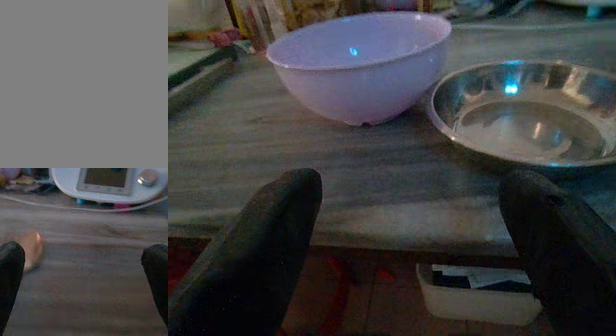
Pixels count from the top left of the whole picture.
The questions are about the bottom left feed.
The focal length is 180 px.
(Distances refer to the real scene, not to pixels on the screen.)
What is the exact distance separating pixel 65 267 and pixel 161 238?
6.45 inches

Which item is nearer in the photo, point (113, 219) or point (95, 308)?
point (95, 308)

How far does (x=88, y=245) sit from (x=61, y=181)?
0.201 meters

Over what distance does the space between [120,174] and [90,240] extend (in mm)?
187

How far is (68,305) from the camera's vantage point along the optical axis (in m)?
0.162

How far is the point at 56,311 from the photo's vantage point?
156 mm

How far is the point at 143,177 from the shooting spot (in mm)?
353

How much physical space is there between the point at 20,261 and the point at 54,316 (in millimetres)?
78

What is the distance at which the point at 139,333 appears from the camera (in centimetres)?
14.3

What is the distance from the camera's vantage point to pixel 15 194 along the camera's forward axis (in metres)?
0.426

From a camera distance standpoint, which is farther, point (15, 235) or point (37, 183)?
point (37, 183)

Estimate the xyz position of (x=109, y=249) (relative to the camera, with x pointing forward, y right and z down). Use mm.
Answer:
(244, 33, -4)

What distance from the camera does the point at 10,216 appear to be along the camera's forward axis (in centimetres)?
31.7

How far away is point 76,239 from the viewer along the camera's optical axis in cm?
26.1

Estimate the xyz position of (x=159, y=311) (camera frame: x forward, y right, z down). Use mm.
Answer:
(91, 36, 29)

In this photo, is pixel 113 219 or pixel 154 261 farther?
pixel 113 219

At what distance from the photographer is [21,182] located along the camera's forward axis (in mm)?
513

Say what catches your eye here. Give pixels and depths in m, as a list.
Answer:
- spoon (30, 250): 0.219 m
